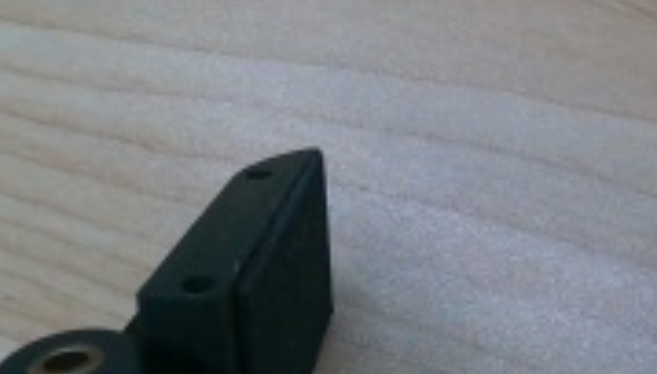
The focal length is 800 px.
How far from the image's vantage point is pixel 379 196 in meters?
0.115

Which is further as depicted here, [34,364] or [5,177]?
[5,177]

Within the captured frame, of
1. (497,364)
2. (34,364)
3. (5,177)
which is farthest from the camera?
(5,177)

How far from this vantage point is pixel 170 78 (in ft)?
0.432

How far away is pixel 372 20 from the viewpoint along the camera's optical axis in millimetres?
132

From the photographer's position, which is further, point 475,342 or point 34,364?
point 475,342

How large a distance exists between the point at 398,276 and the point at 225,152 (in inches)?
1.31

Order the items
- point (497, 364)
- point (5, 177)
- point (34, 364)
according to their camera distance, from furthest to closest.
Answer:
point (5, 177), point (497, 364), point (34, 364)

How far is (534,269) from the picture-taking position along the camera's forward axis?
106mm

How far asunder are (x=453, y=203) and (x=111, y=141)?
2.06 inches

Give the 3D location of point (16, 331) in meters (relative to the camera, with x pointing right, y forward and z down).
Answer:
(-0.040, 0.114, 0.019)

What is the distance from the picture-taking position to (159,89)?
13.1 centimetres

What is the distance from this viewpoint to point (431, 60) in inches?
4.95

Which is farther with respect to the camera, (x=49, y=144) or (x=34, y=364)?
(x=49, y=144)

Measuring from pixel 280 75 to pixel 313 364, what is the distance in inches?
1.91

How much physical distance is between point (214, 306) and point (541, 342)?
0.165 ft

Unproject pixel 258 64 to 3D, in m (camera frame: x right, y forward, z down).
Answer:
(-0.010, 0.131, -0.019)

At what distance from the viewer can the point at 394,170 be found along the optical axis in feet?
0.384

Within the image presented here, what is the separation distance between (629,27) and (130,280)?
8.5cm

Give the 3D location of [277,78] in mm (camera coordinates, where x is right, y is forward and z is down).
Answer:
(-7, 129, -17)

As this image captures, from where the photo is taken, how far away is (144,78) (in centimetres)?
13.2

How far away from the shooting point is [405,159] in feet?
0.386

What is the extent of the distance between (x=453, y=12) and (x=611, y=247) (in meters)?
0.048
